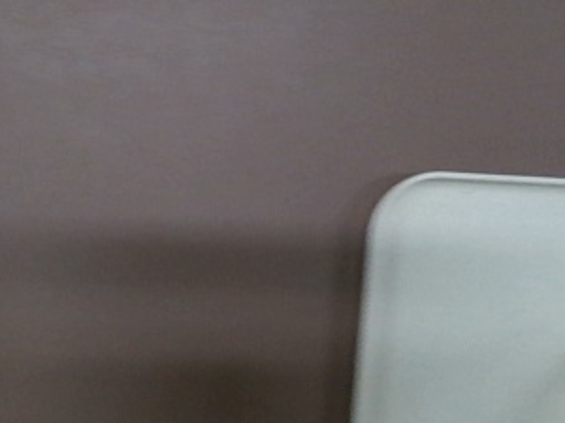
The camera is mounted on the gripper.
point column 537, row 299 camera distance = 40.5 cm
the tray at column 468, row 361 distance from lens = 40.4 cm
